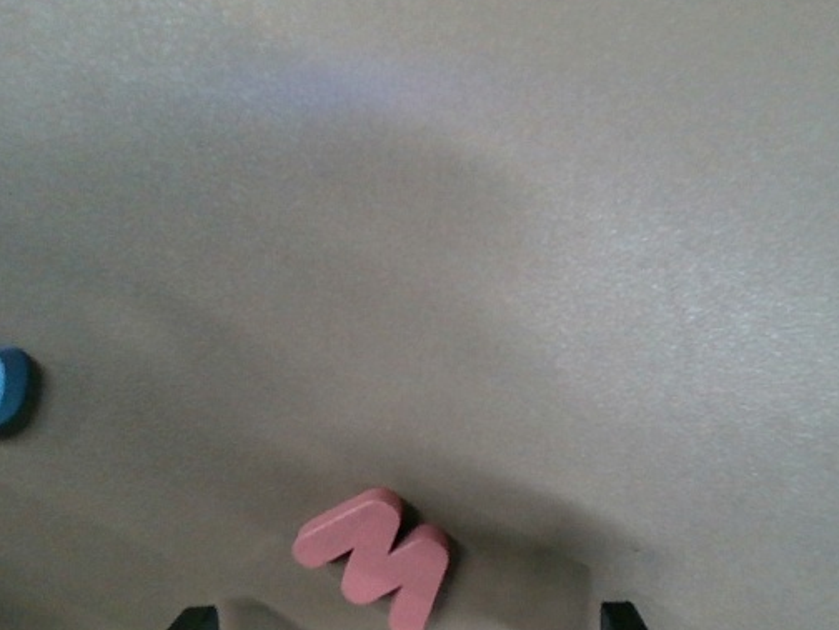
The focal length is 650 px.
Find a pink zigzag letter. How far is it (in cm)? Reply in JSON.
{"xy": [360, 529], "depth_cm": 14.0}
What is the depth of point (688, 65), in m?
0.13
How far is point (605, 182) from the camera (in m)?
0.14
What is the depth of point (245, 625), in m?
0.15
